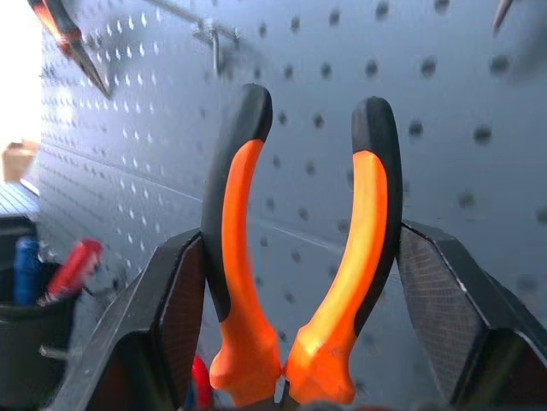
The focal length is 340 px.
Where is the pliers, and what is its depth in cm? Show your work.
Pixel: (69, 47)
Opposite edges: (63, 52), (81, 40)
Size in the image = sqrt((81 - 63)^2 + (52 - 40)^2) = 22 px
True size: about 2.2 cm
Depth = focal length * true size / size in the image = 340 * 2.2 / 22 = 34.0 cm
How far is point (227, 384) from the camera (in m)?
0.09
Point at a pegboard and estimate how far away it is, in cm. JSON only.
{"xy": [124, 158], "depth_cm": 31.1}
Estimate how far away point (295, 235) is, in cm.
17.8
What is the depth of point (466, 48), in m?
0.12
